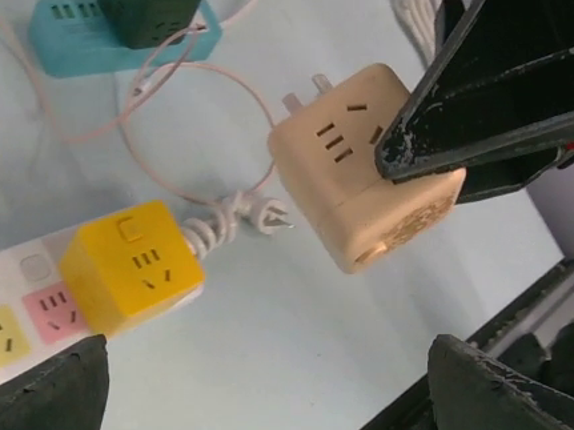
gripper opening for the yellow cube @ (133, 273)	7.7 cm
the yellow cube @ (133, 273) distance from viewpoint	32.7 cm
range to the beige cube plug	20.3 cm
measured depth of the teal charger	42.8 cm
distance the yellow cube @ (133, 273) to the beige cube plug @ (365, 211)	16.9 cm
